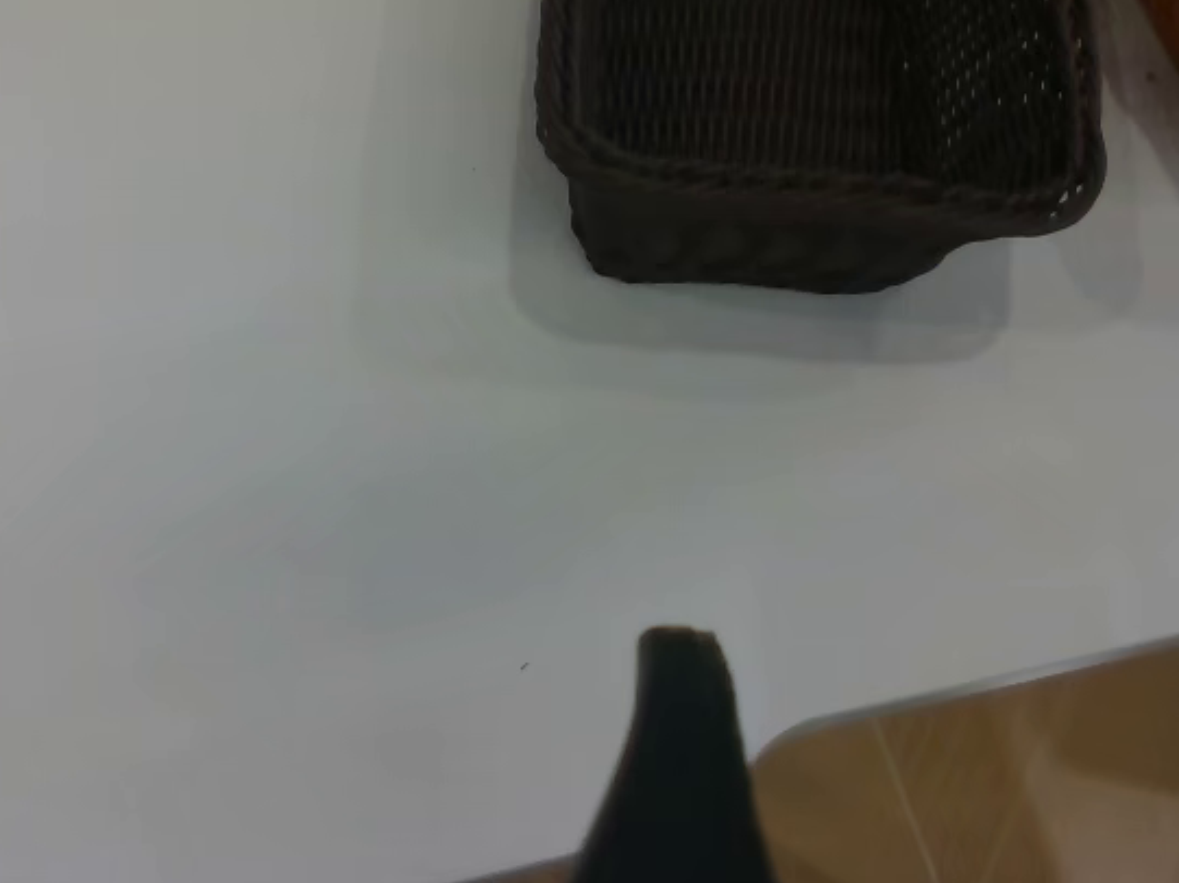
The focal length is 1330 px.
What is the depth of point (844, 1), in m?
0.603
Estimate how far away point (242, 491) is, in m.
0.511
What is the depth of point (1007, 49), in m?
0.504
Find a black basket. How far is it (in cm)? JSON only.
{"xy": [822, 99], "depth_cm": 57.9}
